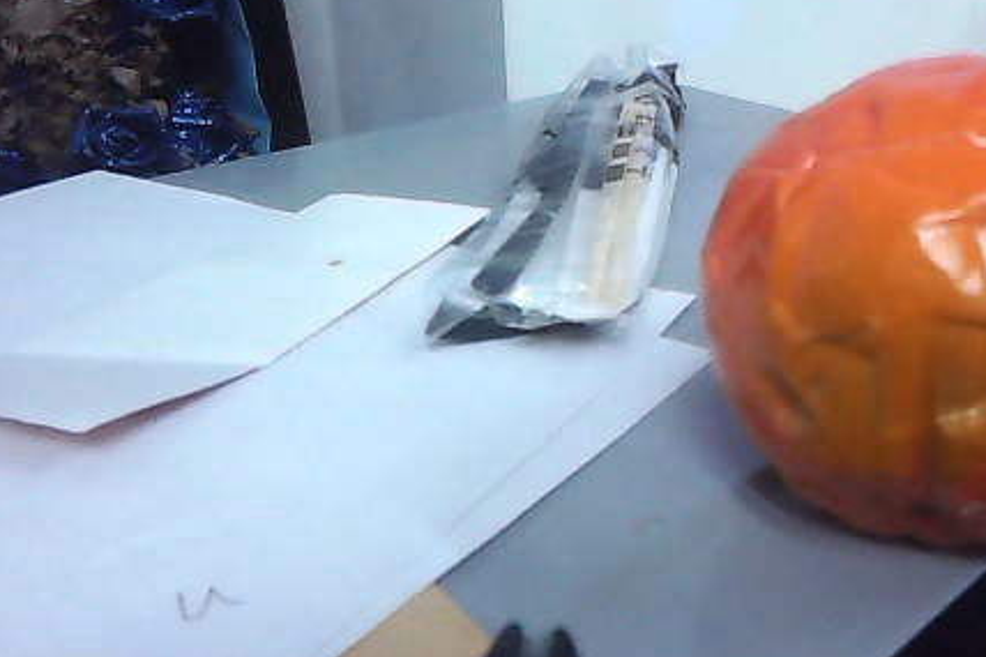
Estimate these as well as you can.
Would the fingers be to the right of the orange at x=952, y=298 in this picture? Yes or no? No.
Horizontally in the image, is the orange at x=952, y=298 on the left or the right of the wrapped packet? Right.
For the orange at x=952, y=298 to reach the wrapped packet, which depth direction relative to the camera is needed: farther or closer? Farther.
